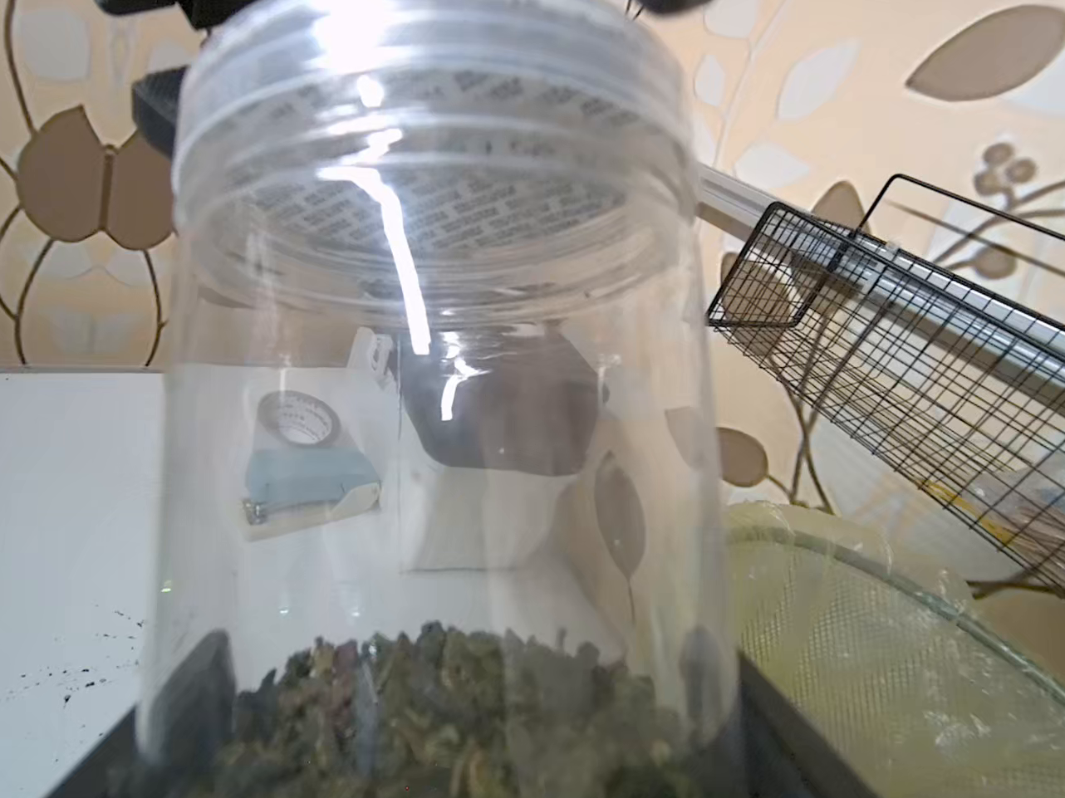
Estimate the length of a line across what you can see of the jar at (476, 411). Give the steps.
True size ≈ 6.6 cm
Endpoints: (165, 411), (710, 411)
Apparent size = 710 − 165 = 545 px
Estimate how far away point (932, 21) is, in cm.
44.3
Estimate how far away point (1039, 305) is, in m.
0.385
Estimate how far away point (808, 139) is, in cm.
51.0
